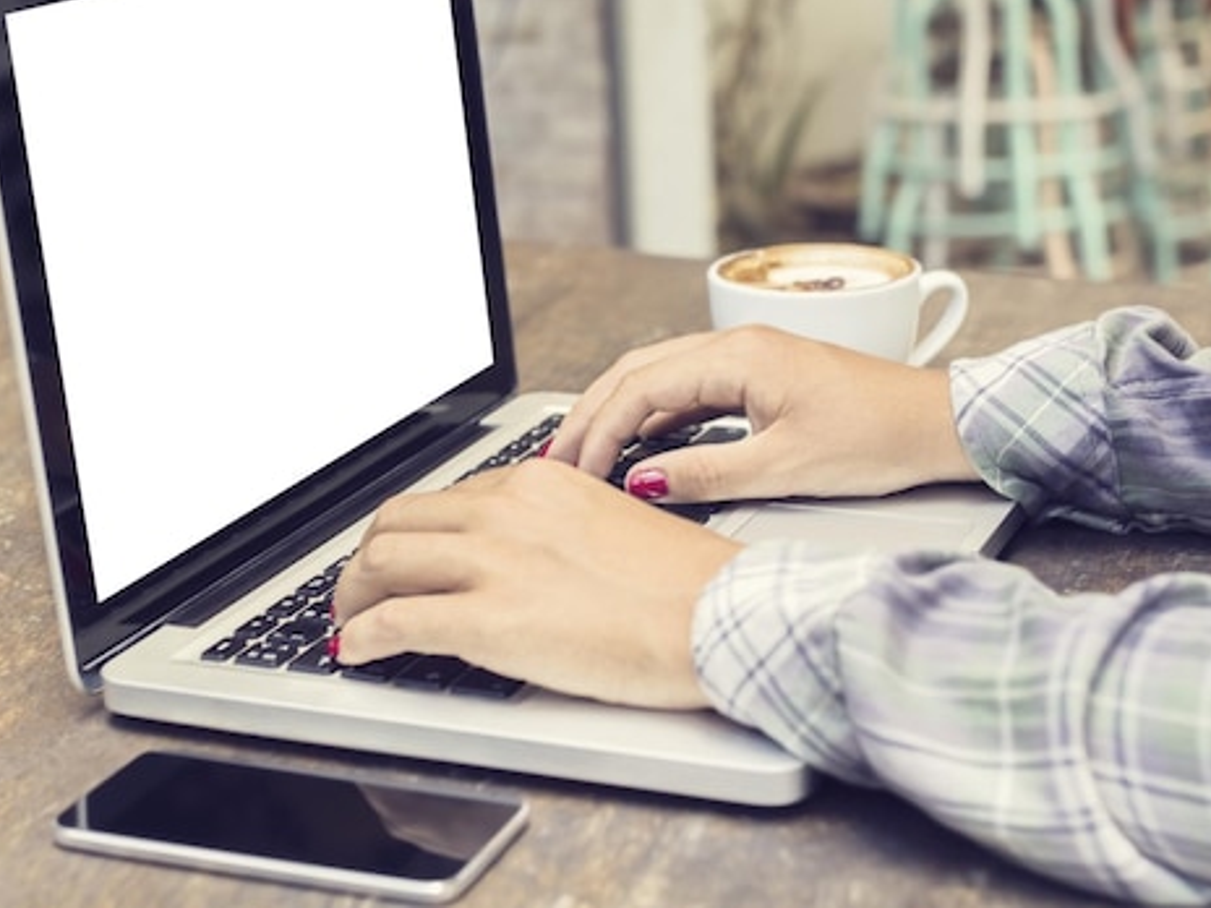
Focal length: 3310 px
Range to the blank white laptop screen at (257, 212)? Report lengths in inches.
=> 46.6 in
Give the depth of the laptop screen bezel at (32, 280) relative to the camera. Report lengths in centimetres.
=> 106.1 cm
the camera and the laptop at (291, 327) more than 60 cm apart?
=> yes
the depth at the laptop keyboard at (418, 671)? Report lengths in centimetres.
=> 105.8 cm
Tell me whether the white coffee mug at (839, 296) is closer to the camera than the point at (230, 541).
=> no
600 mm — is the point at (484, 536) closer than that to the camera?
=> no
